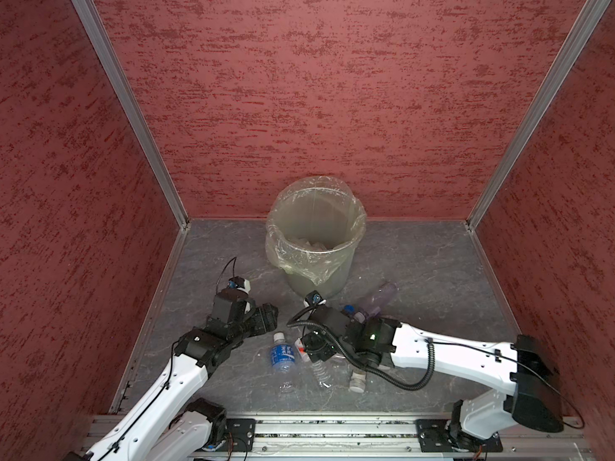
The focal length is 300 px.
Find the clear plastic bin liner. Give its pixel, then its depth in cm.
(313, 221), 102.4 cm
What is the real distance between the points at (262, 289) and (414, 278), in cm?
53.4
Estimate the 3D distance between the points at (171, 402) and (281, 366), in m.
0.367
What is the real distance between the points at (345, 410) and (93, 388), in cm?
65.8
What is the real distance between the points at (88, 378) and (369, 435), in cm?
72.3
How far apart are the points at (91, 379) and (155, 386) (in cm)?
43.6
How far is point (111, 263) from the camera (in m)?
0.843
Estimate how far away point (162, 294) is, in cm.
106.7
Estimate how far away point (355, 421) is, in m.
0.795
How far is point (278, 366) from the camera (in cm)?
84.9
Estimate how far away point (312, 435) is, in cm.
77.3
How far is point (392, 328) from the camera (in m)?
0.535
